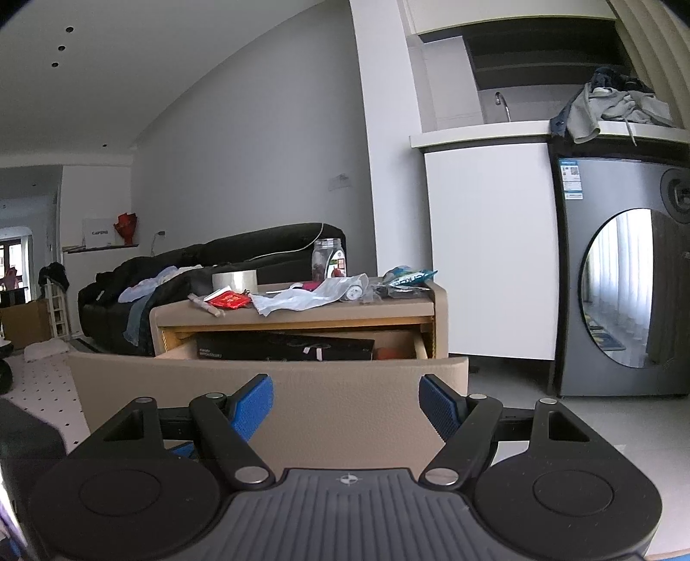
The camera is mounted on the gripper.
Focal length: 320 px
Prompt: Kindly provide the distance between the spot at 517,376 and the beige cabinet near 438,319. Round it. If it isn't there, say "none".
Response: 40 in.

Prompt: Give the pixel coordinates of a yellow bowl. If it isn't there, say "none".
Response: none

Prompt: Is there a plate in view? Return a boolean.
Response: False

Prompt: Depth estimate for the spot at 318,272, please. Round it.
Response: 27 in.

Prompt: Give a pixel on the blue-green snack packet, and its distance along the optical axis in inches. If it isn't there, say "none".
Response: 408,276, 21 in

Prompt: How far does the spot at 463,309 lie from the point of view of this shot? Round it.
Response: 44 in.

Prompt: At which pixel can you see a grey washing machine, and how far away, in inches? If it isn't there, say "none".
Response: 621,276, 29 in

